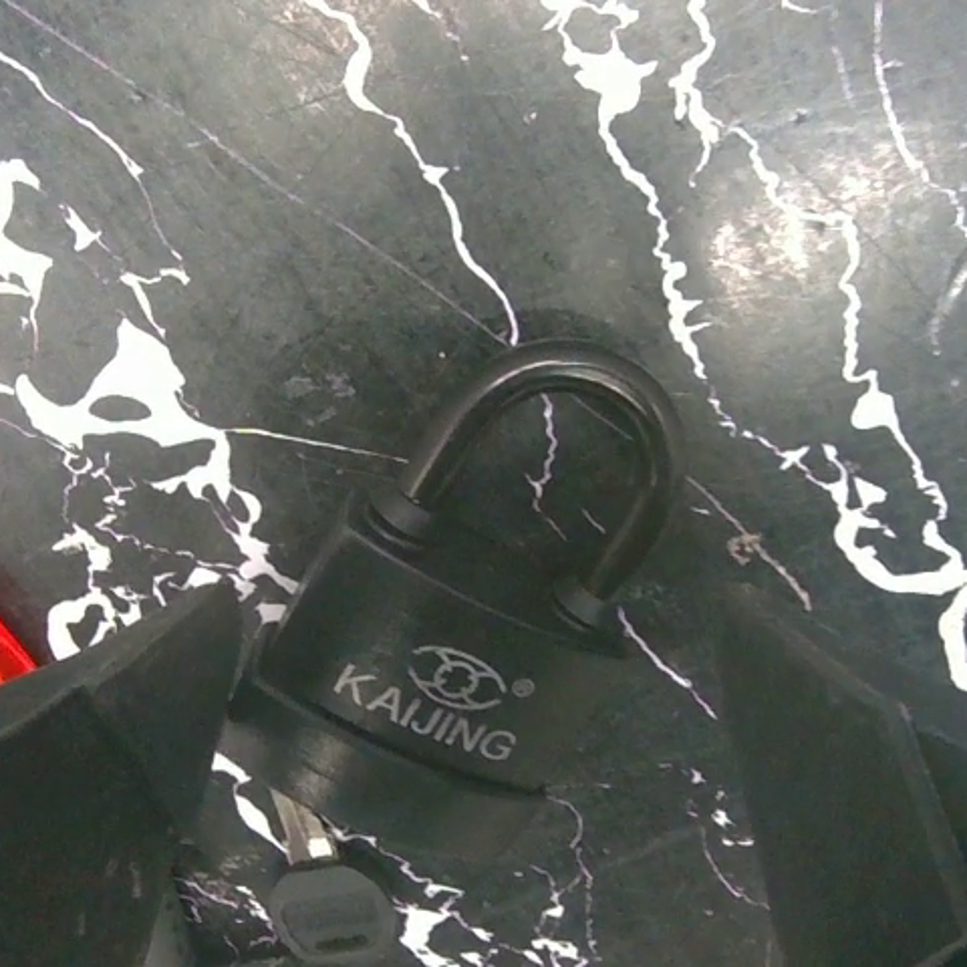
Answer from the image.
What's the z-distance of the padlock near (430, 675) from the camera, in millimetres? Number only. 137
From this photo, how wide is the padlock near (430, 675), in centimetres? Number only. 5.2
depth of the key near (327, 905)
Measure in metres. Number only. 0.189
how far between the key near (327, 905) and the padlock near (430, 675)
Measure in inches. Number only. 3.4
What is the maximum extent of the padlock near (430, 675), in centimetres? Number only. 8.9
